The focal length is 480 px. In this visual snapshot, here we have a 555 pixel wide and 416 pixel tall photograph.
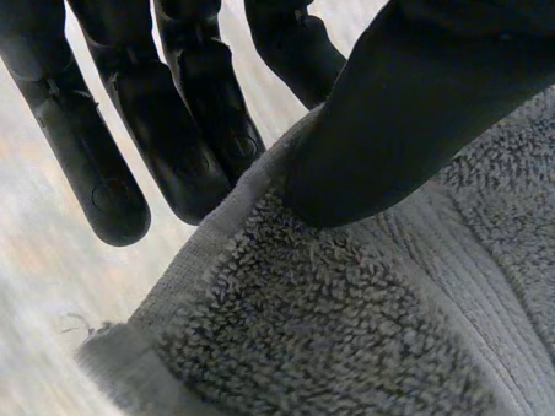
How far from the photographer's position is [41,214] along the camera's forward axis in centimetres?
63.9

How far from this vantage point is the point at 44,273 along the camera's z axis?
0.633 meters

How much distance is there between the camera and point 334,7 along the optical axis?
76.1 centimetres

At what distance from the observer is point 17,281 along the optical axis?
62.4 centimetres

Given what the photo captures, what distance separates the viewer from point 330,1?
0.760m

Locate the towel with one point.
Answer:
[414,349]

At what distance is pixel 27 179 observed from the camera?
2.099 ft

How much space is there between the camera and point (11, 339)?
616mm

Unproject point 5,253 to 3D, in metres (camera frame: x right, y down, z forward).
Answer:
(-0.365, 0.061, 0.625)

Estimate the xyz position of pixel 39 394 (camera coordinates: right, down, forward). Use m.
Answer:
(-0.317, 0.249, 0.616)

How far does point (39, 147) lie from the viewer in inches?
25.49

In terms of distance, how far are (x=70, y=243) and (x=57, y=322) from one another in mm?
107

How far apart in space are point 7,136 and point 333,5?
1.688 feet
